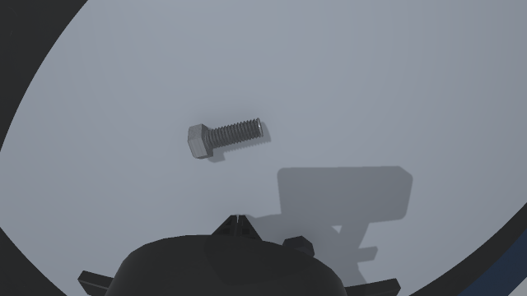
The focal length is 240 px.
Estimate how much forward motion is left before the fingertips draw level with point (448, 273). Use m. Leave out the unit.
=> 0.006
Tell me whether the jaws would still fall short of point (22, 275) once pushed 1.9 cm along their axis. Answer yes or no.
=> No
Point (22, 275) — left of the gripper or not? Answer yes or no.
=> Yes
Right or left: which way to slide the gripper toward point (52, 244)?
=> left
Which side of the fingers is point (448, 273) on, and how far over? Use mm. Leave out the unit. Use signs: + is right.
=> 177
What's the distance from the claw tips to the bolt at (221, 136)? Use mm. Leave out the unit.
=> 47
